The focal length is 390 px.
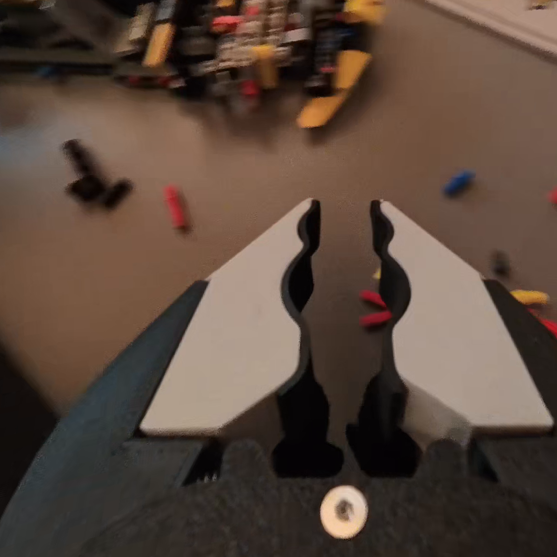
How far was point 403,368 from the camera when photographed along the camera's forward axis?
7.2cm

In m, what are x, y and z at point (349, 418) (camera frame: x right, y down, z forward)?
(0.031, 0.056, 0.160)

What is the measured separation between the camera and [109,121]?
0.730 ft

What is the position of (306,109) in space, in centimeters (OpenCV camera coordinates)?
(1.7, -9.3, 20.4)

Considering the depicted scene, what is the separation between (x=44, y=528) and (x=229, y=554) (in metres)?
0.027

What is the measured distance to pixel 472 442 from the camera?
0.197ft

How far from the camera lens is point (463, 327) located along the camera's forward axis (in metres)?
0.076

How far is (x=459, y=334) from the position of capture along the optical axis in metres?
0.075

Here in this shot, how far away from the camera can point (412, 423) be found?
7.0 cm

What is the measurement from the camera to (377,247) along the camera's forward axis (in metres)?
0.128

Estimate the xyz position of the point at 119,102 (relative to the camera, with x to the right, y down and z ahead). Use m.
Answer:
(-0.083, -0.098, 0.225)

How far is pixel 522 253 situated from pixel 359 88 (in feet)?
0.402

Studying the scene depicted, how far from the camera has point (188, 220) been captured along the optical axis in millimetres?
198

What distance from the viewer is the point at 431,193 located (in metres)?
0.178
